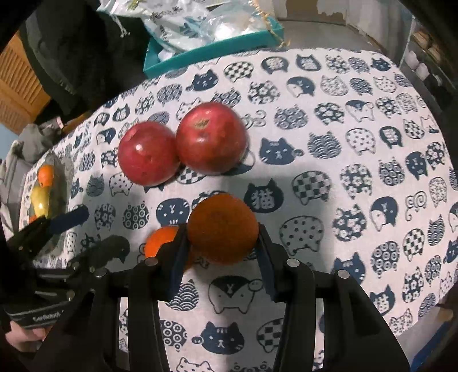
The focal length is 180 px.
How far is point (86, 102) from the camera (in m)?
0.436
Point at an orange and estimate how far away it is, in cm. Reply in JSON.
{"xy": [223, 229], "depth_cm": 9.3}
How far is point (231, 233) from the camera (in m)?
0.093
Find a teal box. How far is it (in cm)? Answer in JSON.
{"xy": [263, 39], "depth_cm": 29.2}
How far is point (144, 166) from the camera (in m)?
0.153
